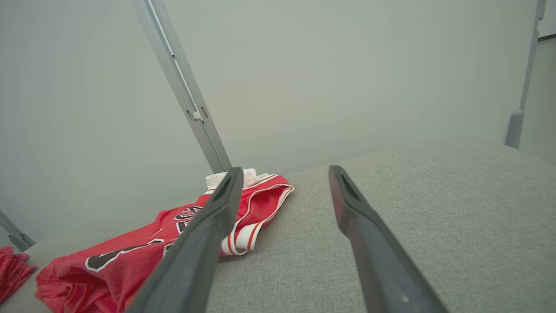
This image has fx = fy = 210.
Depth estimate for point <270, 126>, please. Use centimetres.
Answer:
about 68 cm
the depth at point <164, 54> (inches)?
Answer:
about 23 in
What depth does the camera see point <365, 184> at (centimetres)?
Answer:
about 33 cm
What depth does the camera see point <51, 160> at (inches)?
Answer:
about 29 in
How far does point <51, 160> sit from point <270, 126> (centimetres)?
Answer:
about 80 cm
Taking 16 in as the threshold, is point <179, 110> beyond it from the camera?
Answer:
yes
